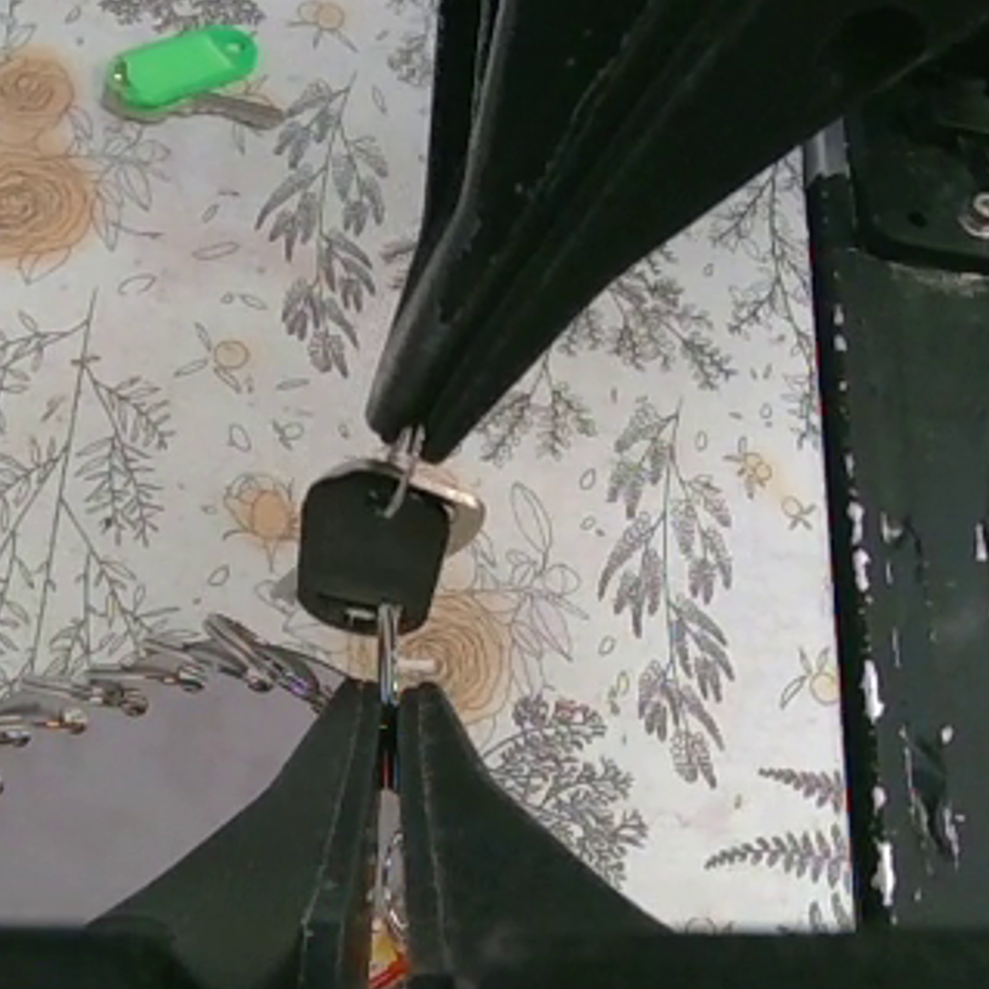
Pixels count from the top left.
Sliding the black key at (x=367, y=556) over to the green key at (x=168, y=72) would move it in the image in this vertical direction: up.
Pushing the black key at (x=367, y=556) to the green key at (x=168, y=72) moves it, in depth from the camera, farther
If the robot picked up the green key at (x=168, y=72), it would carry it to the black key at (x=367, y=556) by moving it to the right in the frame.
